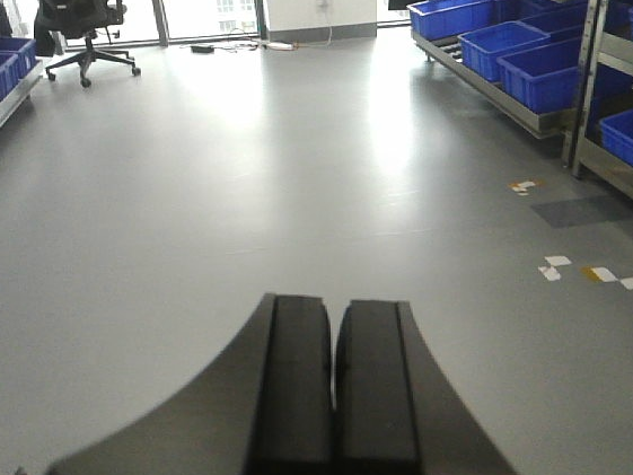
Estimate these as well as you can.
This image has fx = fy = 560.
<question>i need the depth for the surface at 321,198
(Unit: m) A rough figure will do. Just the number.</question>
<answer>2.2</answer>
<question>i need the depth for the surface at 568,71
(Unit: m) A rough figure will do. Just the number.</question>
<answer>2.1</answer>
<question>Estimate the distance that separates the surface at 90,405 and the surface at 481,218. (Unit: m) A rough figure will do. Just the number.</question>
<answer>1.4</answer>
